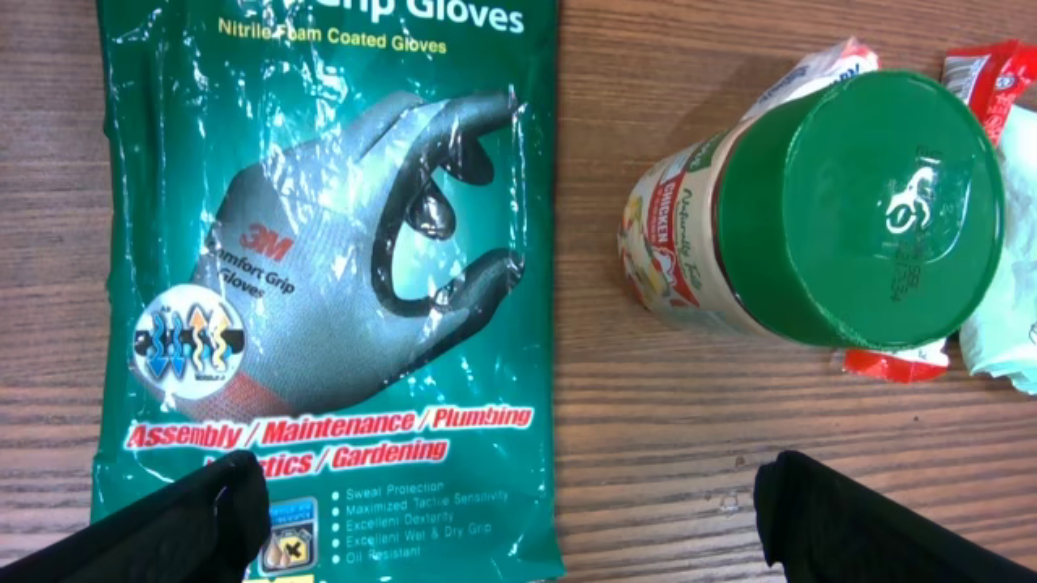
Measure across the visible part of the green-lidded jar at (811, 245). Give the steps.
Real size ~ 5.8 cm
Opposite edges: (811, 94), (811, 344)
Apparent size = 344 - 94 = 250 px
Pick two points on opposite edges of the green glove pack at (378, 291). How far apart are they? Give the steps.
Real size ~ 12.8 cm
Opposite edges: (110, 291), (551, 291)
Apparent size = 551 - 110 = 441 px
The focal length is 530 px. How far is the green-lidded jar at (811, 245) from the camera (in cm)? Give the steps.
Distance from the camera = focal length * real size / apparent size = 530 * 5.8 / 250 = 12.3 cm
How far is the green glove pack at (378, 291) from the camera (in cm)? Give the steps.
Distance from the camera = focal length * real size / apparent size = 530 * 12.8 / 441 = 15.4 cm
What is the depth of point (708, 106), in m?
0.20
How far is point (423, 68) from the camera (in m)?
0.16
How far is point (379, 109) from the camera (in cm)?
15.8
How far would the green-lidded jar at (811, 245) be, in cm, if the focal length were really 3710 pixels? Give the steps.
Distance from the camera = focal length * real size / apparent size = 3710 * 5.8 / 250 = 86.1 cm
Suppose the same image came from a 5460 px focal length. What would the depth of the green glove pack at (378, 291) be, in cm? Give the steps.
Distance from the camera = focal length * real size / apparent size = 5460 * 12.8 / 441 = 158.5 cm
